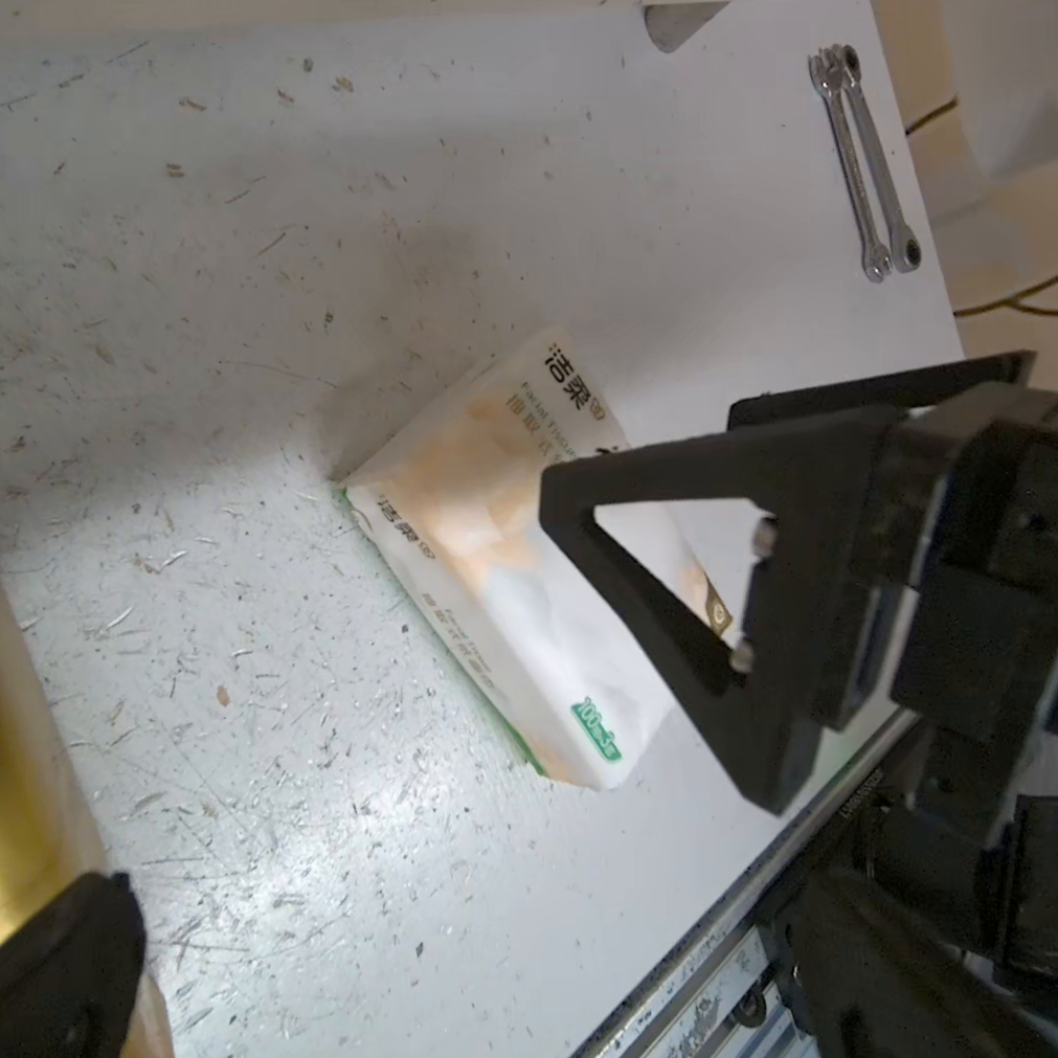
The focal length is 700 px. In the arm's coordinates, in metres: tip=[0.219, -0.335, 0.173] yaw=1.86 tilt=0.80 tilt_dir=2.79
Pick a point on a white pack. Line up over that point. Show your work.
White pack: pixel (444, 499)
Going straight down, the gripper lands at: (215, 744)
Gap right in the picture ~ 0.059 m
Gap up in the picture ~ 0.074 m
Picture right, in the arm's axes = (cos(yaw), sin(yaw)) = (cos(1.86), sin(1.86)) = (-0.285, 0.958)
Picture up, in the arm's axes = (-sin(yaw), cos(yaw)) = (-0.958, -0.285)
Move = gap right * picture right + gap up * picture up = 0.059 * (-0.285, 0.958) + 0.074 * (-0.958, -0.285) = (-0.088, 0.035) m
Goal = tip + move = (0.219, -0.335) + (-0.088, 0.035) = (0.131, -0.300) m
Distance to move = sqrt((-0.088)**2 + 0.035**2) = 0.095 m
Already lined up (within 0.02 m)? 0.095 >= 0.02, so no
